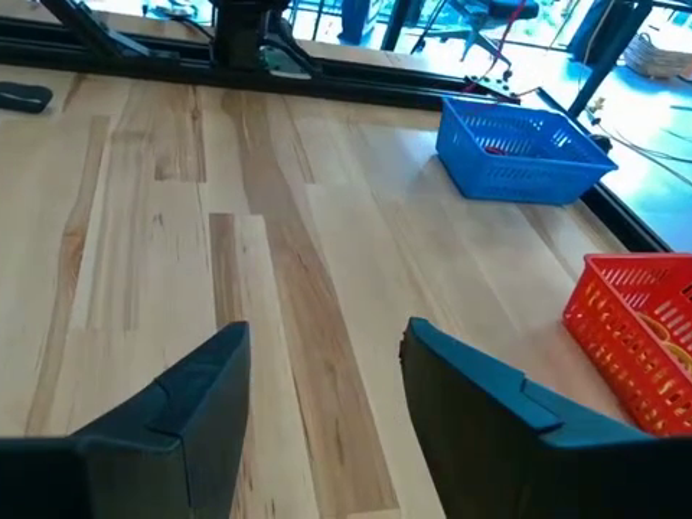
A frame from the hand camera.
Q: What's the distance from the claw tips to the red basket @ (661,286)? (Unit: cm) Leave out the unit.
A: 38.9
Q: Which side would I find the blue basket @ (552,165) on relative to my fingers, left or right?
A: right
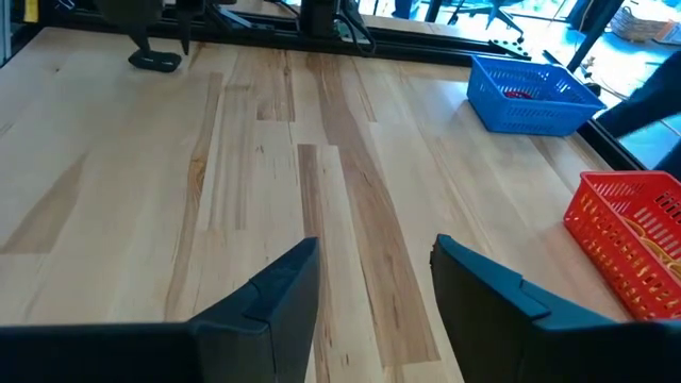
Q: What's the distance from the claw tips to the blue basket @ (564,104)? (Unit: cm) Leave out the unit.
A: 42.6
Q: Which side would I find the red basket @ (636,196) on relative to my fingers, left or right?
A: right
